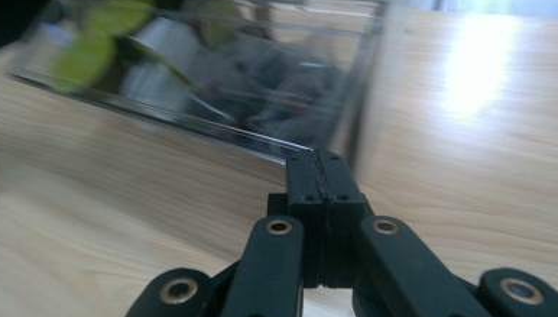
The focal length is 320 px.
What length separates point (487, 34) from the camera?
377 mm

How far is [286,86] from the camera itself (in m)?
0.206

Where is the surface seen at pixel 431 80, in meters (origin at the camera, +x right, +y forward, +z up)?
(0.158, 0.320, 0.081)

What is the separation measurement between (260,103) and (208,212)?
0.089 m

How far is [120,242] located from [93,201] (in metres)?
0.053

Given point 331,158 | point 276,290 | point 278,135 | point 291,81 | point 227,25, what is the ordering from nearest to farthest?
point 276,290, point 331,158, point 278,135, point 291,81, point 227,25

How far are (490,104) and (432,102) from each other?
0.050 meters

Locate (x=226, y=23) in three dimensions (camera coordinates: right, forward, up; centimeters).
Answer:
(-3.9, 23.5, 10.1)

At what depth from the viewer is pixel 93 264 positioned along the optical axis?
20.8 centimetres

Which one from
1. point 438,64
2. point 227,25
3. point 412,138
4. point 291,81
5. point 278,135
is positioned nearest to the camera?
point 278,135

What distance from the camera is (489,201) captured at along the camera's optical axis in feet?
0.693

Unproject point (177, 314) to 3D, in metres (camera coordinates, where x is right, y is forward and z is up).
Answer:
(-0.016, 0.050, -0.025)

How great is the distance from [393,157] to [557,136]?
13.3 centimetres

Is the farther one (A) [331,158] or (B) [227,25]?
(B) [227,25]

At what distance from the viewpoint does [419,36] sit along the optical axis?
39.0 centimetres

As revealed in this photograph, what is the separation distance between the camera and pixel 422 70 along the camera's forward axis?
334 millimetres

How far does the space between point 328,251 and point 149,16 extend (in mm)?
232

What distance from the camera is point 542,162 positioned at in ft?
0.752

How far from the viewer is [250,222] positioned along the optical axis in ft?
0.722

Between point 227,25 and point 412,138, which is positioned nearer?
point 227,25

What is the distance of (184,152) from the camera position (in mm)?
279

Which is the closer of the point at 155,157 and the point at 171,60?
the point at 171,60

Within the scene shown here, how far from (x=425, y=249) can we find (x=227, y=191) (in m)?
0.192
